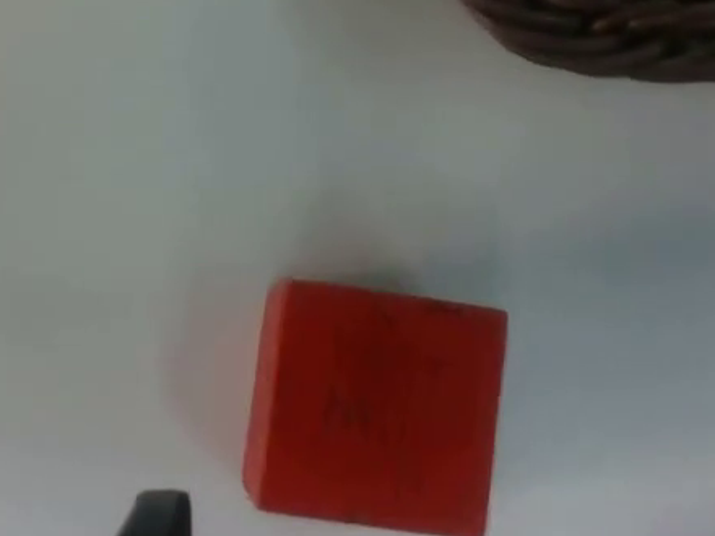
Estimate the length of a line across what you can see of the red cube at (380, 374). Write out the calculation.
Real span ≈ 4.9 cm
Edges: (360, 523), (392, 293)
Span in pixels = sqrt((392 - 360)^2 + (523 - 293)^2) = 232 px
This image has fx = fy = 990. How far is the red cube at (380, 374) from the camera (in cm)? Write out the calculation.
Depth = focal length * real span / span in pixels = 990 * 4.9 / 232 = 20.9 cm
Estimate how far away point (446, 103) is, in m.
0.27
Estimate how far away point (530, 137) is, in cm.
26.6
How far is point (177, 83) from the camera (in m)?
0.26
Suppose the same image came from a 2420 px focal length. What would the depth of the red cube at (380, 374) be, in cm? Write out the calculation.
Depth = focal length * real span / span in pixels = 2420 * 4.9 / 232 = 51.1 cm
